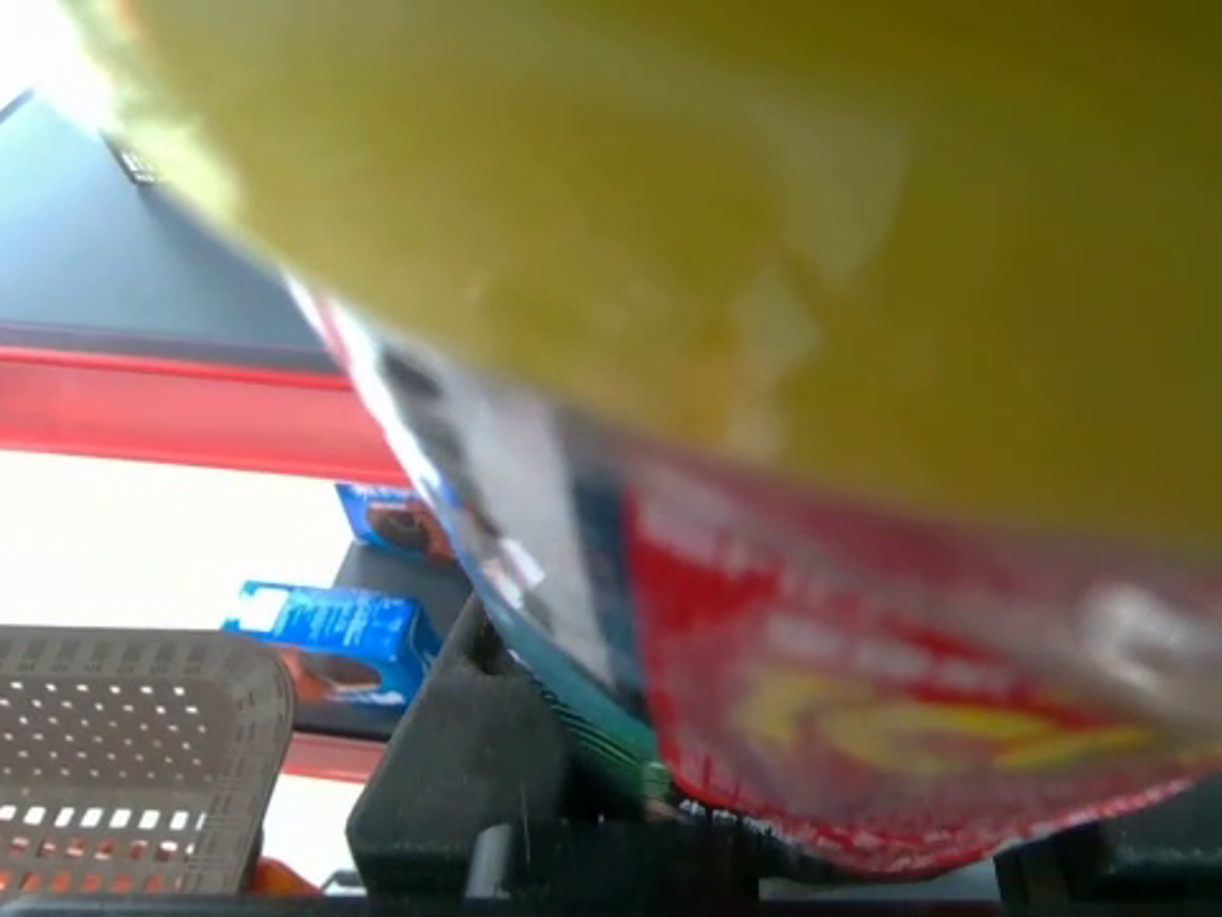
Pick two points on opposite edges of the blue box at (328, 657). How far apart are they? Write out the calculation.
Physical size ~ 7.3 cm
Edges: (325, 698), (334, 589)
Apparent size = sqrt((334 - 325)**2 + (698 - 589)**2) = 109 px
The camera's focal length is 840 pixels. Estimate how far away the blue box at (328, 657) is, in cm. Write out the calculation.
Distance = focal length * physical size / apparent size = 840 * 7.3 / 109 = 56.3 cm
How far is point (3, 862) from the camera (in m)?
0.289
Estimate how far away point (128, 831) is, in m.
0.297
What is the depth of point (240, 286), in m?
0.295
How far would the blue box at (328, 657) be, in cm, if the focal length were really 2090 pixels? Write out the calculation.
Distance = focal length * physical size / apparent size = 2090 * 7.3 / 109 = 140.0 cm
